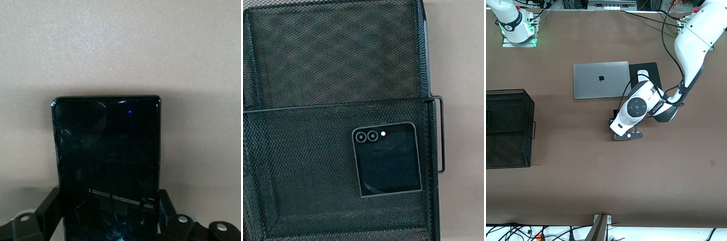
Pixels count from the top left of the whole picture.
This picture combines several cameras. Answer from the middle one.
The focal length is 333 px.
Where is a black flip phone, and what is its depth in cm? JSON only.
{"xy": [385, 158], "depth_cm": 37.6}
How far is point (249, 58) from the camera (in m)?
0.465
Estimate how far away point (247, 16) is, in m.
0.464
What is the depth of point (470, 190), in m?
0.534
